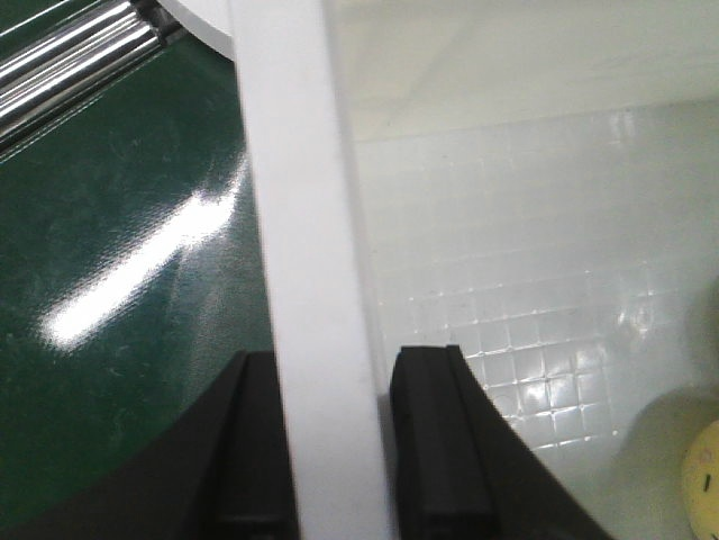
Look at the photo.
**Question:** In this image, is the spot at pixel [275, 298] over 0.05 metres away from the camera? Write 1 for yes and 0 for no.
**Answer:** 1

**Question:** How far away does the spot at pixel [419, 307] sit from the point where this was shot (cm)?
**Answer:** Around 30.7 centimetres.

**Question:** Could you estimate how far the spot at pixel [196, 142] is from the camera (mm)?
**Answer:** Close to 474 millimetres.

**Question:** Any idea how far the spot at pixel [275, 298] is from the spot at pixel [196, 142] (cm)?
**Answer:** Around 40.8 centimetres, point to point.

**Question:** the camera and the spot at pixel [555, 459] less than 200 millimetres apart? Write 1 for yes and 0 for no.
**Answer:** 0

